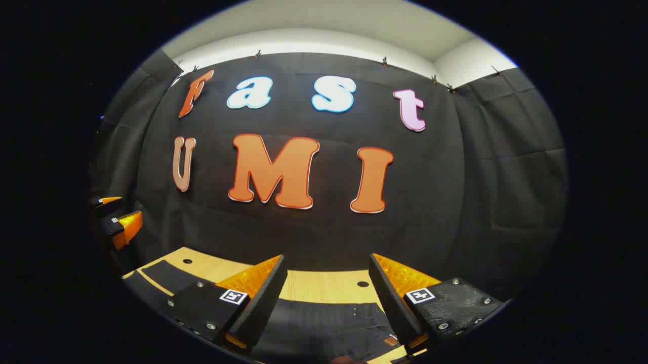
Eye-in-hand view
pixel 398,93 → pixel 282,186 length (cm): 81.7
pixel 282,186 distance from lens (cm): 63.3
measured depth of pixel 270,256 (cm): 67.7
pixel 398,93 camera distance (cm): 68.0
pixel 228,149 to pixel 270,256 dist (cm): 59.6
